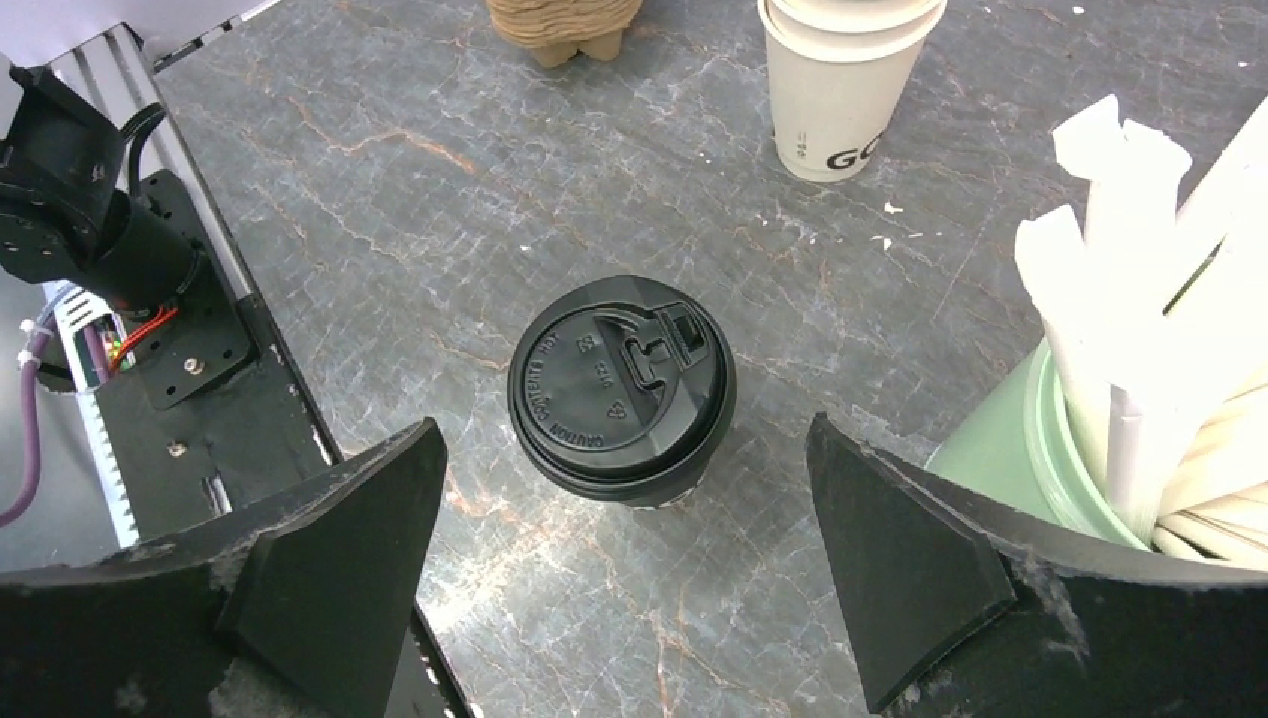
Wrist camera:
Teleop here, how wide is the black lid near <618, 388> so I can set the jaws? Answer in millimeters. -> approx. 83 mm
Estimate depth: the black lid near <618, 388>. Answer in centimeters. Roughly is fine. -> approx. 24 cm
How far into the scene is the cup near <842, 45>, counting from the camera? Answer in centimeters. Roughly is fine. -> approx. 30 cm
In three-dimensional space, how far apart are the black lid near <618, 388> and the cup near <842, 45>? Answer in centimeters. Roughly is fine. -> approx. 19 cm
